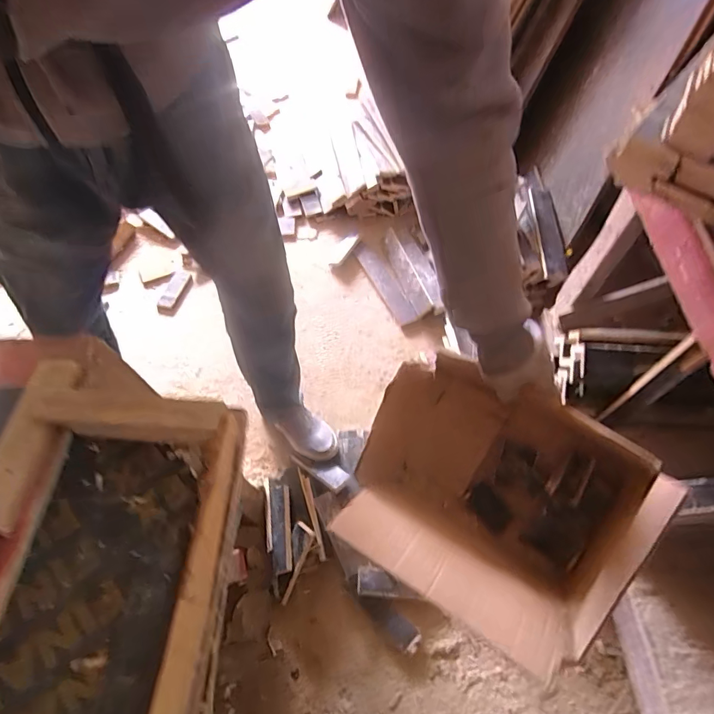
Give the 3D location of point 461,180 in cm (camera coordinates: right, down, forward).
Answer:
(10.0, -16.9, 41.9)

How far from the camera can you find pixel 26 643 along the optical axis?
386mm

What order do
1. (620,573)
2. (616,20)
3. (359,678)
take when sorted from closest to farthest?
(620,573), (359,678), (616,20)

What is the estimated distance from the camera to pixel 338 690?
87.6 cm

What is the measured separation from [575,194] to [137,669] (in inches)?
57.65

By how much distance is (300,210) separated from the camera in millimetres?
1648

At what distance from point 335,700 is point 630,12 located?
1.76m

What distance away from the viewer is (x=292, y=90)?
2.09 m

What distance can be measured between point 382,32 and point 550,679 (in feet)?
1.96

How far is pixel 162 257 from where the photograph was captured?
5.063ft

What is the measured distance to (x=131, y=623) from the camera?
0.40 metres

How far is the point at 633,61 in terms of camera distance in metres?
1.12

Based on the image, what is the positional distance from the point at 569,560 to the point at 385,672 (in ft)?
1.71

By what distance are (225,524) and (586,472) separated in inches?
18.14

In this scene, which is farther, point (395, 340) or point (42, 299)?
point (395, 340)

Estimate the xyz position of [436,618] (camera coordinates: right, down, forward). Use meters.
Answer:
(0.172, 0.568, 0.949)

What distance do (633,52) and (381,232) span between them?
0.82 m

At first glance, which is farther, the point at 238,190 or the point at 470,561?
the point at 238,190

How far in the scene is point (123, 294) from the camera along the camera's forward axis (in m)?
1.44

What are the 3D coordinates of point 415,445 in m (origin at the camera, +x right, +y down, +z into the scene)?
(0.092, 0.141, 0.695)

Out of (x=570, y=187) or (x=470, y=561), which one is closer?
(x=470, y=561)

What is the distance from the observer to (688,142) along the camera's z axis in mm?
629

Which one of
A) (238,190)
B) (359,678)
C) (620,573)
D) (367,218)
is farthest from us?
(367,218)
